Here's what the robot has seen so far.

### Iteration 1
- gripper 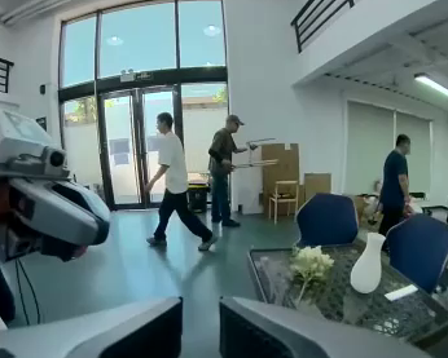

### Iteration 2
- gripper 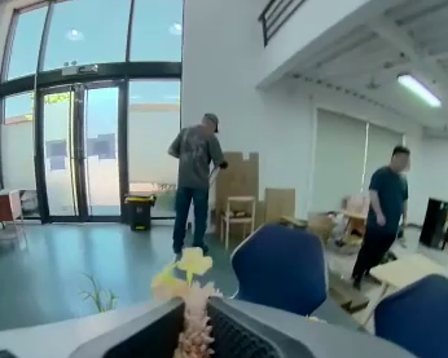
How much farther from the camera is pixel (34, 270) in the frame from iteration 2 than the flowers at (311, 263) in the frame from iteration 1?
2.6 ft
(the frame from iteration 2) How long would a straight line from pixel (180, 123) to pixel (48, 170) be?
8.2 ft
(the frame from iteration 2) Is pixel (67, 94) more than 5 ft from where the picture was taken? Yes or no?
Yes
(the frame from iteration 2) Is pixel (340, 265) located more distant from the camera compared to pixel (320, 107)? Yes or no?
No
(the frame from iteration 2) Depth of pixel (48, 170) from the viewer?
8.9 ft
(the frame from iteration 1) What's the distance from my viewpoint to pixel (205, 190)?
12.0 ft
